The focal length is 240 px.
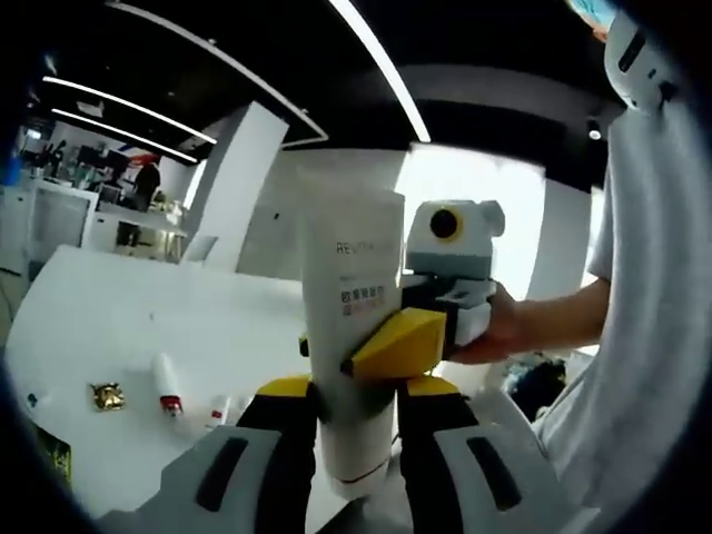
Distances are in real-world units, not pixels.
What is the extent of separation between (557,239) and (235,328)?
2814mm

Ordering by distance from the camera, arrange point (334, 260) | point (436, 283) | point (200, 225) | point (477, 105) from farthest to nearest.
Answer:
point (200, 225), point (477, 105), point (436, 283), point (334, 260)

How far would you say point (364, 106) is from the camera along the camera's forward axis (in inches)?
99.19

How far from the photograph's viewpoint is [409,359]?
8.8cm

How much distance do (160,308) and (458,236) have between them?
2.382 feet

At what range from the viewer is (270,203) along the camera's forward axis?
3528 mm

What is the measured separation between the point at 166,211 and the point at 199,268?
415.4 centimetres

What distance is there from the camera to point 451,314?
0.120 metres

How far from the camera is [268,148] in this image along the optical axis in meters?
2.714

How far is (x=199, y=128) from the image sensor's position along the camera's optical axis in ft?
10.895

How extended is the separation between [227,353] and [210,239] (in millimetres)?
1527

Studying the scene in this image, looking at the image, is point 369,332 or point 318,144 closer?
point 369,332

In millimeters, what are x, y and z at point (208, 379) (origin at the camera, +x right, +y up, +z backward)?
(-287, -214, -342)

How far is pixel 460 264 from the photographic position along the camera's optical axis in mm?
170

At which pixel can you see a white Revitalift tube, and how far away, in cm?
(352, 317), 8.5 cm

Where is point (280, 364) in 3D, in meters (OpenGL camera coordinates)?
(-0.194, -0.239, -0.520)

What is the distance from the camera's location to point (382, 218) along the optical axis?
3.54 inches

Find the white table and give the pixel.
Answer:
[100,323]

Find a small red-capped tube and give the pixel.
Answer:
(167, 385)

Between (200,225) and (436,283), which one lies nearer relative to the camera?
(436,283)
